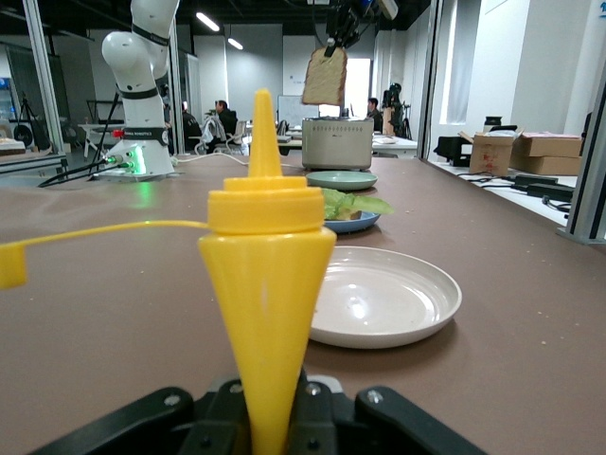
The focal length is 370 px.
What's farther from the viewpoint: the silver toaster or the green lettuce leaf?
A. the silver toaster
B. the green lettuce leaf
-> A. the silver toaster
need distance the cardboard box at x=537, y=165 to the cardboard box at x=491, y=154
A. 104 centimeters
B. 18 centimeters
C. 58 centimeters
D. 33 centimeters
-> B. 18 centimeters
